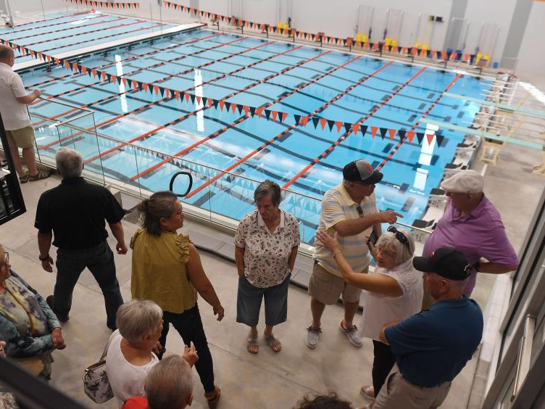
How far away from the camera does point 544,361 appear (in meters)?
1.93

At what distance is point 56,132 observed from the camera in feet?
16.8

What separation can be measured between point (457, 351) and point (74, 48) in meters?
14.5

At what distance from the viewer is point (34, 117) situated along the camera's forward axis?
524 cm

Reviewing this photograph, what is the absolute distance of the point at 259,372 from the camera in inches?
123

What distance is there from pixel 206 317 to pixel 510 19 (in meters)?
14.4

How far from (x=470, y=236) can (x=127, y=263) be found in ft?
9.41

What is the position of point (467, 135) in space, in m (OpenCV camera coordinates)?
(3.76, -1.32, 8.63)

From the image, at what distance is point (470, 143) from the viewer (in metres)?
8.18

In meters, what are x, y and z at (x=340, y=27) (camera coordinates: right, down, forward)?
(2.46, -6.38, 16.32)

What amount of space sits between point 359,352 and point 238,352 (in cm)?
88

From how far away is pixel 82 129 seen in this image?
5.09 m

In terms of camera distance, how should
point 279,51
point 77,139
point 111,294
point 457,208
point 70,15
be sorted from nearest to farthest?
point 457,208 < point 111,294 < point 77,139 < point 279,51 < point 70,15

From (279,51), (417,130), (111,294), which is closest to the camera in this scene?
(111,294)

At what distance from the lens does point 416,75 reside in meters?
13.1

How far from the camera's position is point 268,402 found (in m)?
2.92

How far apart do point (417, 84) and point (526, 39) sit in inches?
175

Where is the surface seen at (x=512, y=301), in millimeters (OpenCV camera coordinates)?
(1906, 770, 3546)

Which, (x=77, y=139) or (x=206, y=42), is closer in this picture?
(x=77, y=139)

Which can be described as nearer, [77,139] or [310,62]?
[77,139]

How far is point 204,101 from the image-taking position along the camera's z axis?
10.1 m

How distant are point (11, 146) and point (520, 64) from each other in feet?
47.4

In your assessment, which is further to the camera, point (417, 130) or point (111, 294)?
point (417, 130)
